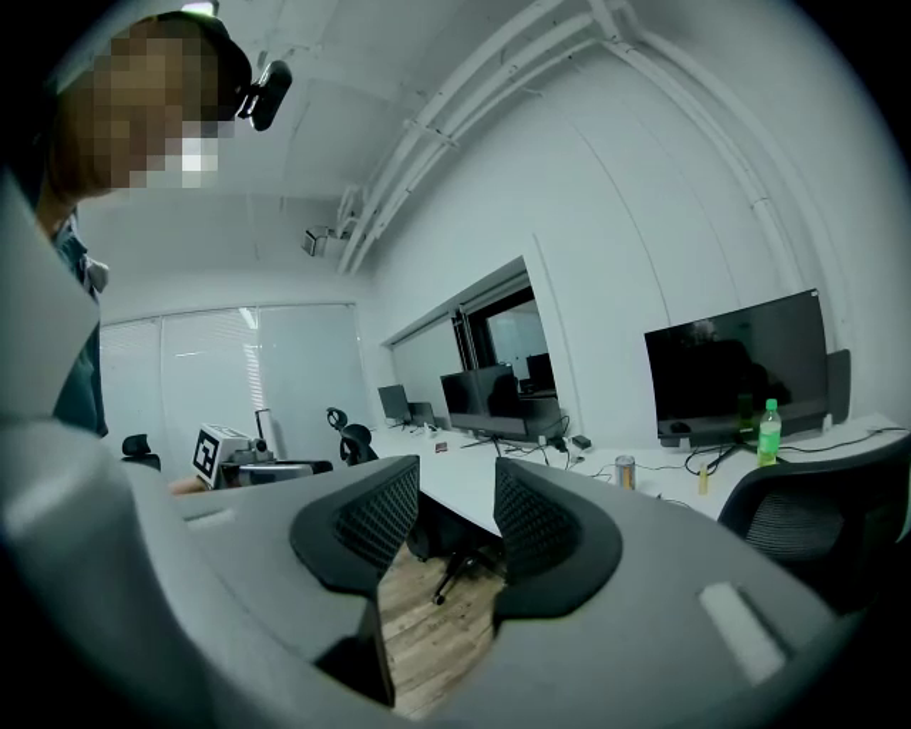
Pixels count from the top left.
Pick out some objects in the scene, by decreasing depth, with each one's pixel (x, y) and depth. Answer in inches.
1. black computer monitor: [395, 402], 85.2 in
2. black computer monitor: [422, 412], 78.0 in
3. black computer monitor: [540, 370], 55.0 in
4. black computer monitor: [487, 402], 45.0 in
5. black mesh office chair: [356, 440], 34.5 in
6. metal can: [624, 464], 17.8 in

